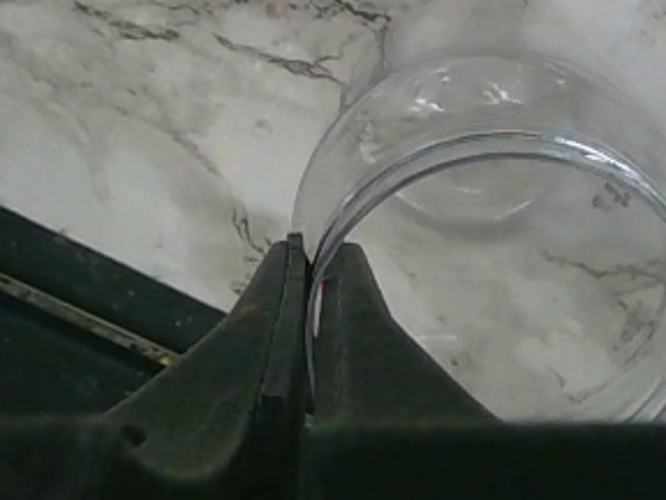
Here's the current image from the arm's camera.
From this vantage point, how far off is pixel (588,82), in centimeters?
Its depth is about 24.2cm.
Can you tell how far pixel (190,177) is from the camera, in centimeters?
Somewhere near 26.5cm.
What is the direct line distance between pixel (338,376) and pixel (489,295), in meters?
0.181m
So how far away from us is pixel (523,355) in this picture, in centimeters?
That's 27.5cm.
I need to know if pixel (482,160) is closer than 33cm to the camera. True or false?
True.
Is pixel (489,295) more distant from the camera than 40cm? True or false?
False.
